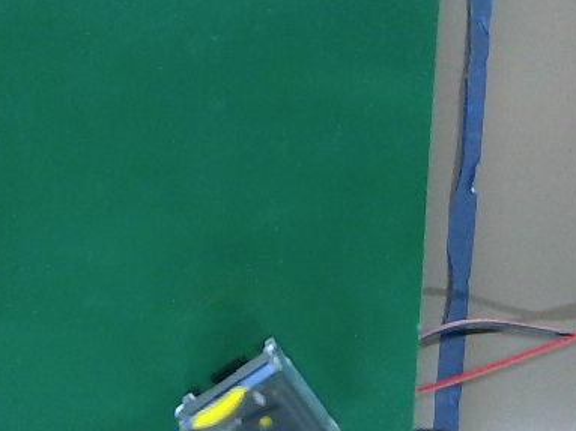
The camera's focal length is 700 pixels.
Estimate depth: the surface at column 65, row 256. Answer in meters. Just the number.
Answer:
0.170
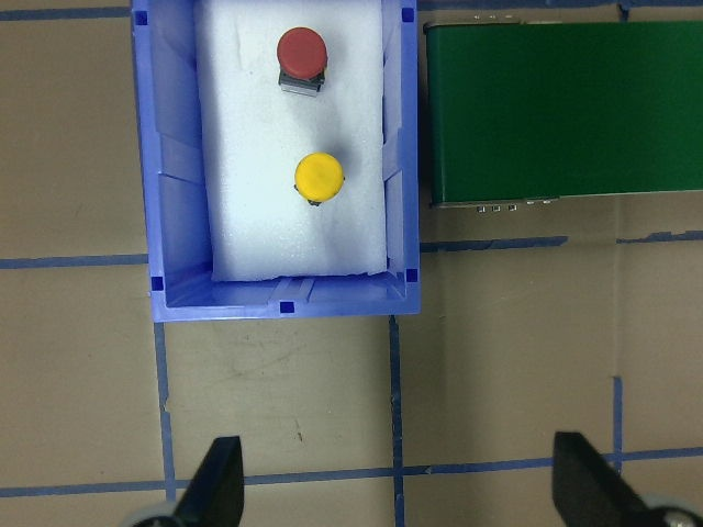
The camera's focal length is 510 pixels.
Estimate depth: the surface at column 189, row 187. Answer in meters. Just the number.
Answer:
0.433
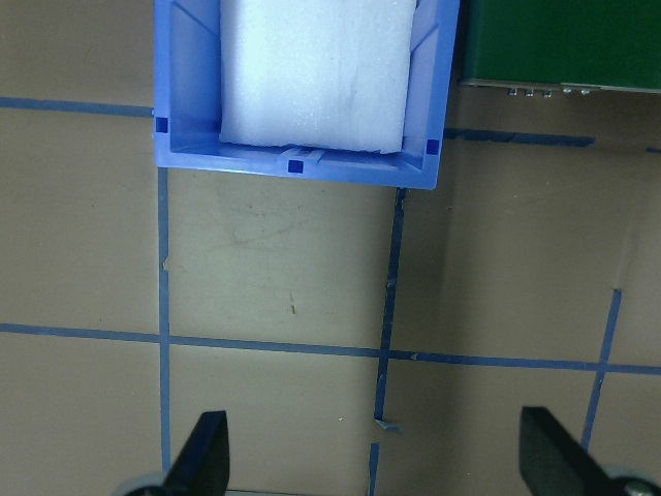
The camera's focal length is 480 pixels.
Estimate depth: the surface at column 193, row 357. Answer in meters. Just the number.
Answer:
0.515
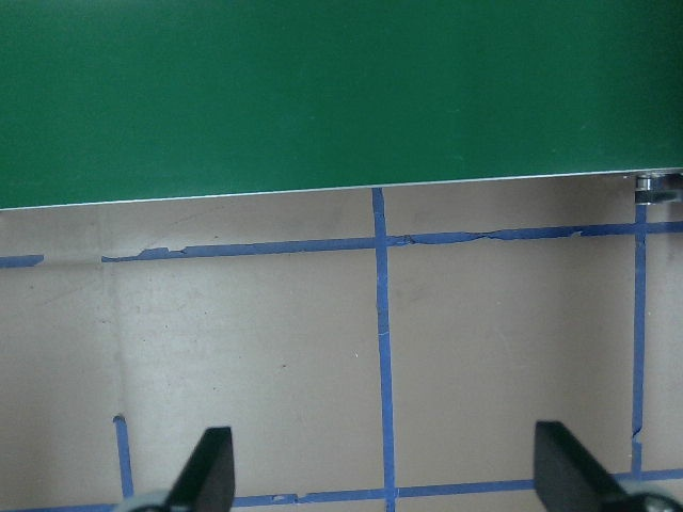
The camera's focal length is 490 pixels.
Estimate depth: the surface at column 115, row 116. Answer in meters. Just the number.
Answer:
0.361
